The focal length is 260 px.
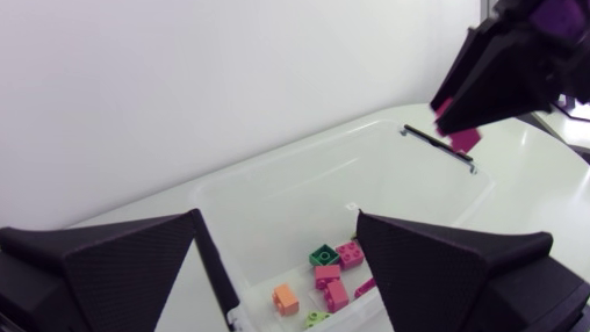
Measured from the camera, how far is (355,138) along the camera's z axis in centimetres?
33.4

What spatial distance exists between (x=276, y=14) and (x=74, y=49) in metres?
0.43

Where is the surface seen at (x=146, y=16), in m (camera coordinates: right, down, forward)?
(-0.268, -0.272, 0.369)

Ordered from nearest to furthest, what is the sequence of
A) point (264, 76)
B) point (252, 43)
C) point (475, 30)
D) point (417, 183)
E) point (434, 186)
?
point (475, 30), point (434, 186), point (417, 183), point (252, 43), point (264, 76)

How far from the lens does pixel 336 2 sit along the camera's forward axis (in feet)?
1.87

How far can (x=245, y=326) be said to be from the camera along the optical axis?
139 mm

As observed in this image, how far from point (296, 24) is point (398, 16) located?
0.40 meters

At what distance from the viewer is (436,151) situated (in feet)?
0.94

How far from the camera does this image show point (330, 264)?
0.34 metres

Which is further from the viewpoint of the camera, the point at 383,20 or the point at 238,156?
the point at 383,20

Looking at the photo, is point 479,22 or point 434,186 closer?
point 434,186

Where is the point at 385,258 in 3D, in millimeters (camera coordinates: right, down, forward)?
(32, 33, 85)

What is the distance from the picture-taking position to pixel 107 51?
356mm

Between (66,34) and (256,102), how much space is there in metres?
0.44

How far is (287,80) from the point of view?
601 mm

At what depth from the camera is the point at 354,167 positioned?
13.75 inches

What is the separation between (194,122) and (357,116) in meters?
0.49

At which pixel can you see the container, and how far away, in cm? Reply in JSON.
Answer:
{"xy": [264, 171], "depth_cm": 28.3}
